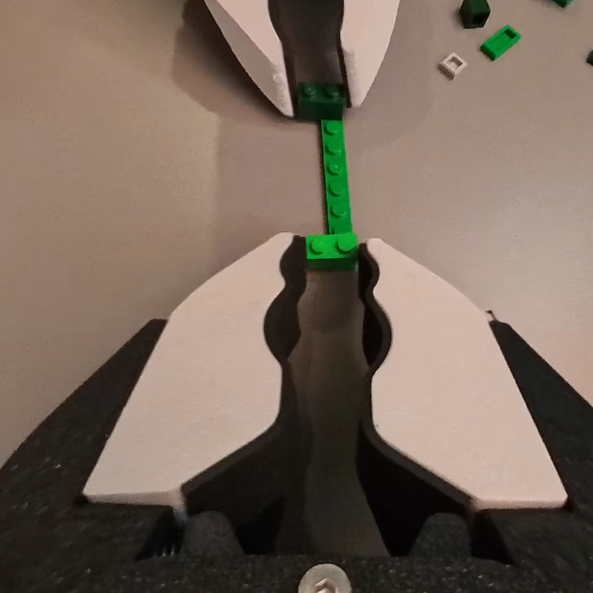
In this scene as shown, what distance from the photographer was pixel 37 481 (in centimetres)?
6.8

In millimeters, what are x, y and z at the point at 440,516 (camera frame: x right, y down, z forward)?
(19, 28, 60)

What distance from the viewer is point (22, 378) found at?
0.143 m

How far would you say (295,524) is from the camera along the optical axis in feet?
0.435

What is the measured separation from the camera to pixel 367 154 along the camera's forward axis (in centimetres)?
16.2

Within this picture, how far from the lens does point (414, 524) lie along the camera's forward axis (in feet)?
0.241

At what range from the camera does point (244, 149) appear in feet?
0.534

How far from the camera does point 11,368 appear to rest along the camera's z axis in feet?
0.471

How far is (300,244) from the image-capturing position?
0.124 m

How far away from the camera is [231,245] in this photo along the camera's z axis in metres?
0.154
